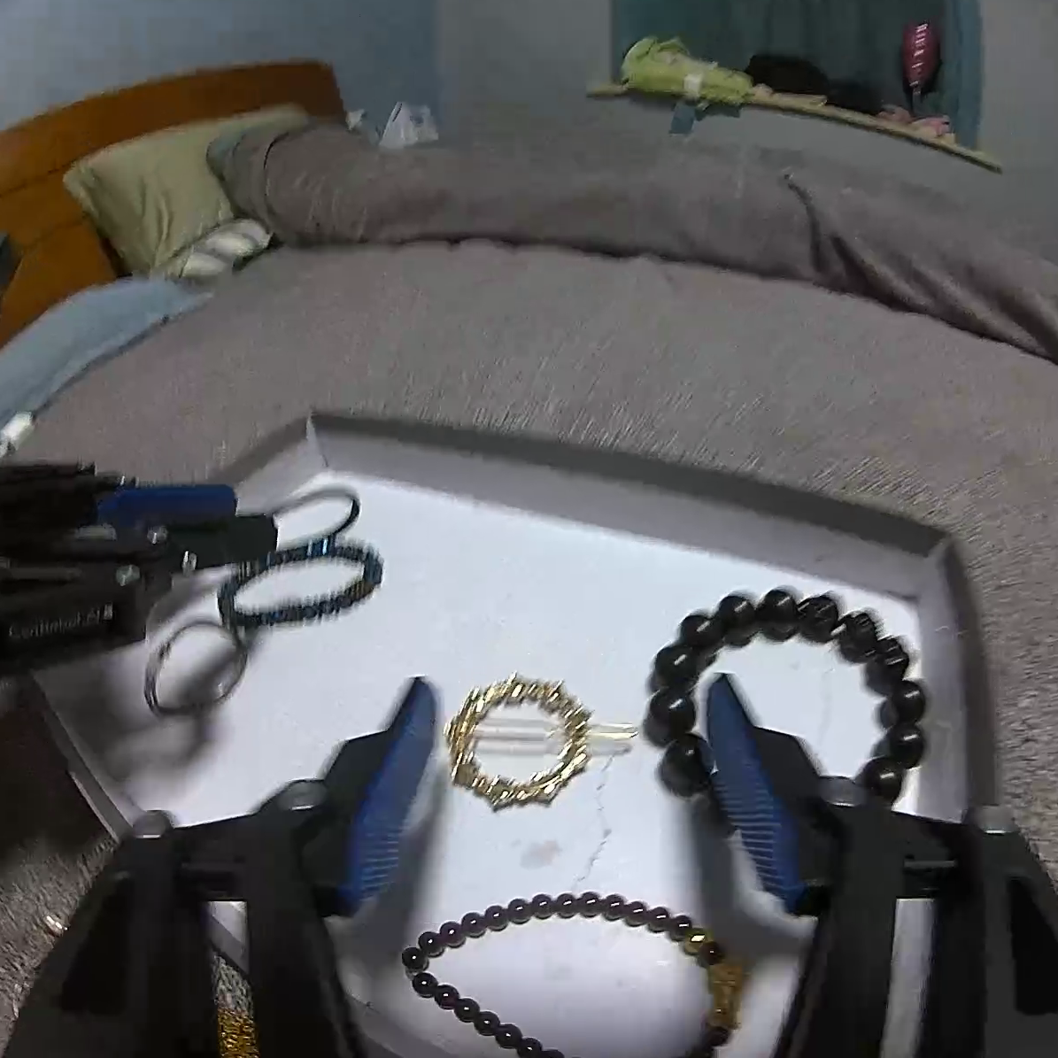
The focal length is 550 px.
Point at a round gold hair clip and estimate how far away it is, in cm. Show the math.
Pixel: (515, 691)
Edges: (449, 748), (588, 731)
Apparent size = sqrt((588 - 449)^2 + (748 - 731)^2) = 140 px
Real size ≈ 4.0 cm
Distance = focal length * real size / apparent size = 550 * 4.0 / 140 = 15.7 cm
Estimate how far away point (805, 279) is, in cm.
49.3
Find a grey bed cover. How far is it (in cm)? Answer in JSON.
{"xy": [687, 304], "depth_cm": 43.1}
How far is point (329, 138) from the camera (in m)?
0.831
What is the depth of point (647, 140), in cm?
90.3
